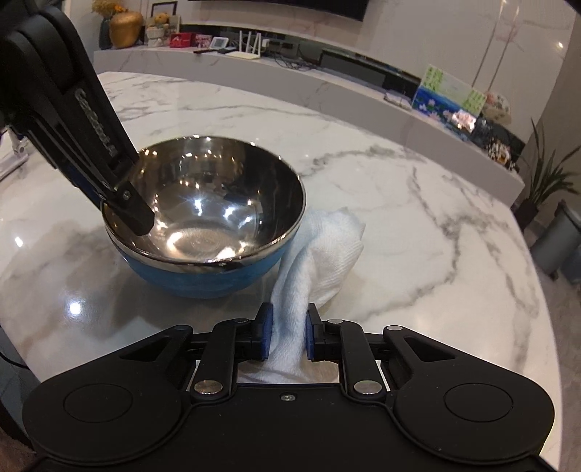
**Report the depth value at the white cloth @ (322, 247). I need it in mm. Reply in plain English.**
The camera is 158 mm from the white cloth @ (322, 247).

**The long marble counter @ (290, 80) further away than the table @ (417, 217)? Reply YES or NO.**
YES

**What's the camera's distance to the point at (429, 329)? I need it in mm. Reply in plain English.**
Estimated at 257 mm.

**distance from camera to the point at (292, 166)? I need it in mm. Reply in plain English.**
About 422 mm.

